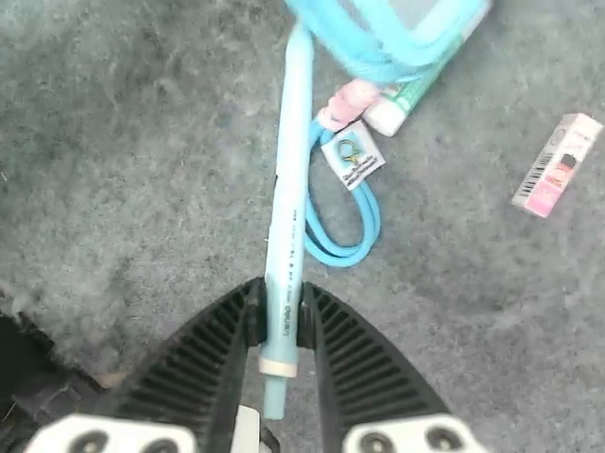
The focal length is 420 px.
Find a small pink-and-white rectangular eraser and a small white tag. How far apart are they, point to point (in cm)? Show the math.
Small pink-and-white rectangular eraser: pixel (558, 165), depth ≈ 23.7 cm
Small white tag: pixel (352, 159), depth ≈ 23.1 cm
Offset across the image ≈ 11.5 cm
Depth offset = 23.7 − 23.1 = 0.6 cm
Total distance = √(offset across the image² + depth offset²) = √(11.5² + 0.6²) = 11.5 cm
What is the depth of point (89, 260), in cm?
23.1
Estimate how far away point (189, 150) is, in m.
0.227
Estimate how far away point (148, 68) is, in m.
0.218
